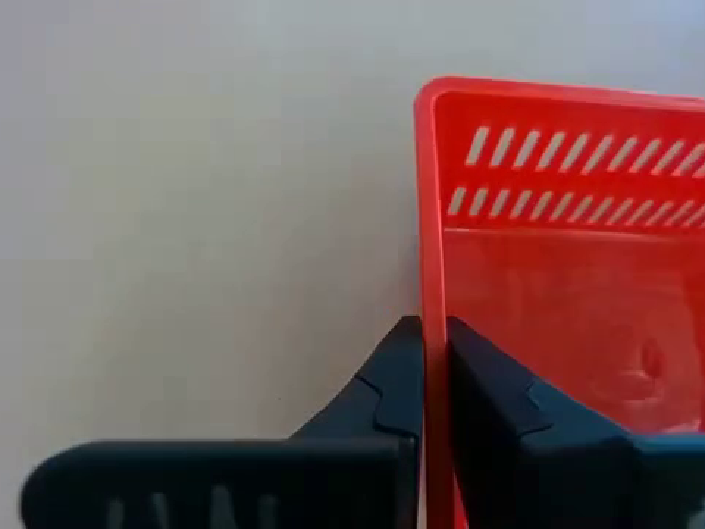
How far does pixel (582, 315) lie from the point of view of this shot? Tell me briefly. 15.5 centimetres from the camera.
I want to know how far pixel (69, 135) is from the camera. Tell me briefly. 15.7 centimetres from the camera.
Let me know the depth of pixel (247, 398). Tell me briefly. Somewhere near 13.0 centimetres.
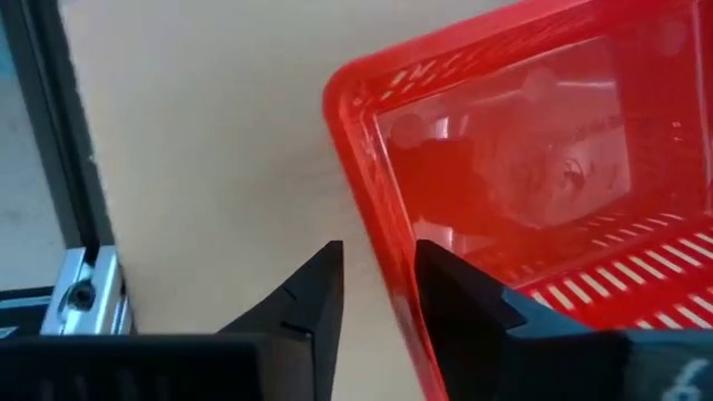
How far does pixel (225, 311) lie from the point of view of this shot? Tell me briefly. 14.0 centimetres from the camera.
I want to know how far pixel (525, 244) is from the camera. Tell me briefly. 13.9 centimetres from the camera.
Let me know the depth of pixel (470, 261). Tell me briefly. Somewhere near 13.8 centimetres.
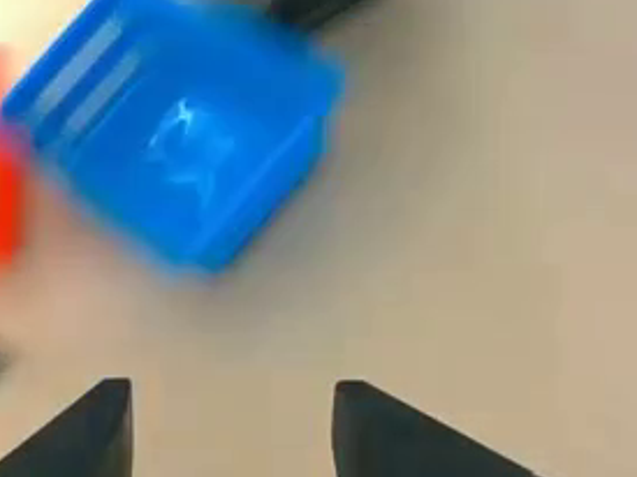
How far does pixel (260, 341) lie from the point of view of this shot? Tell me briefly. 36.6 centimetres from the camera.
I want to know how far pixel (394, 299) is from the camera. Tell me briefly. 36.5 centimetres from the camera.
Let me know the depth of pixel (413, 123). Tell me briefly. Somewhere near 40.0 centimetres.
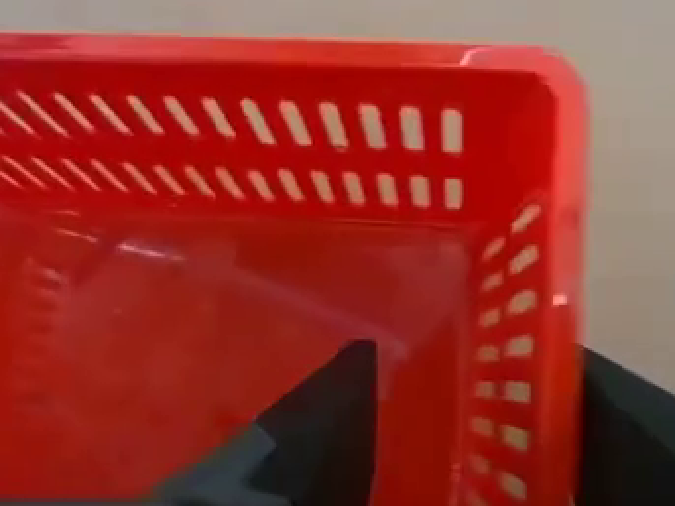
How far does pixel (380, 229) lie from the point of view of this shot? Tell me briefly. 14.9 centimetres from the camera.
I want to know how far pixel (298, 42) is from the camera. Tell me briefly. 10.0 centimetres from the camera.
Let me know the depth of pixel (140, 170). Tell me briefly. Somewhere near 14.1 centimetres.
